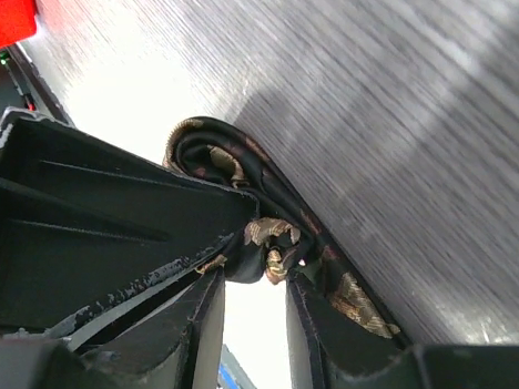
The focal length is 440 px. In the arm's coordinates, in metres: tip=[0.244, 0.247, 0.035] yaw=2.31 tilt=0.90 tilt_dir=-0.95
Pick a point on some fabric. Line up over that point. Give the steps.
Fabric: pixel (286, 239)
Where the gripper would land: (271, 268)
Error right in the picture ≈ -0.001 m
Error up in the picture ≈ 0.009 m
Picture right, in the arm's axes = (cos(yaw), sin(yaw)) = (cos(2.31), sin(2.31)) = (-0.674, 0.739)
Picture up, in the arm's axes = (-sin(yaw), cos(yaw)) = (-0.739, -0.674)
Move = error right × picture right + error up × picture up = -0.001 × (-0.674, 0.739) + 0.009 × (-0.739, -0.674) = (-0.006, -0.007) m
Goal = tip + move = (0.244, 0.247) + (-0.006, -0.007) = (0.238, 0.240) m
Length of the move = √((-0.006)² + (-0.007)²) = 0.009 m
Lined up to begin with (within 0.02 m)? 0.009 < 0.02, so yes
